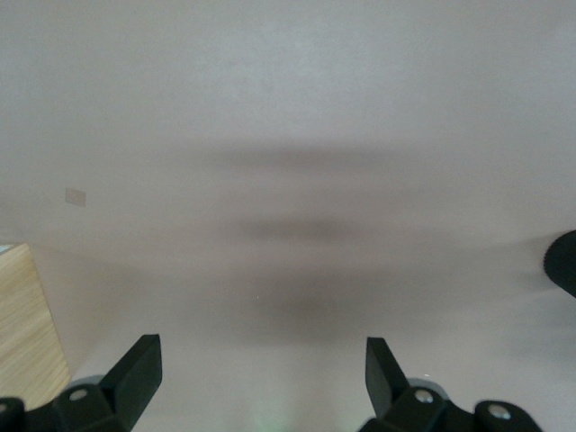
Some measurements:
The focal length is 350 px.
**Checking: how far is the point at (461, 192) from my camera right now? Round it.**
49 centimeters.

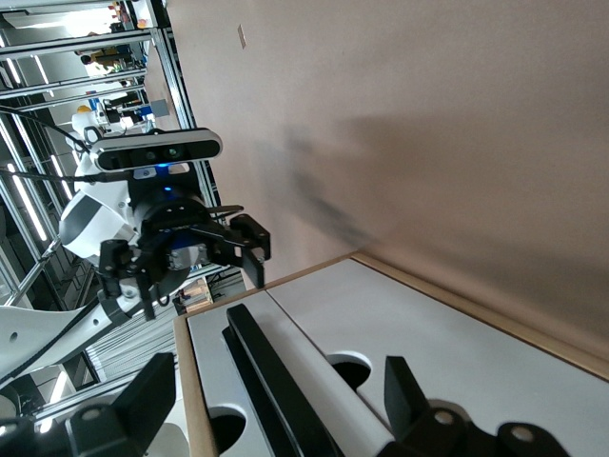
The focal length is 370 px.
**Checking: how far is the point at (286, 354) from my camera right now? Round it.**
25 centimeters.

